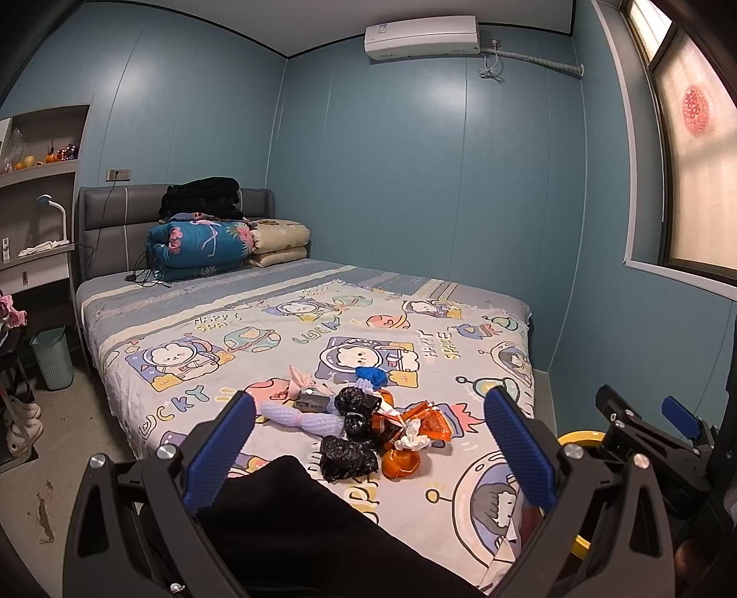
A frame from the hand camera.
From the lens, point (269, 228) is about 192 cm away.
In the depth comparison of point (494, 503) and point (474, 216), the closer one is point (494, 503).
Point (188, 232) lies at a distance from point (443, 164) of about 167 cm.
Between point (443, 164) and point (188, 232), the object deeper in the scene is point (443, 164).
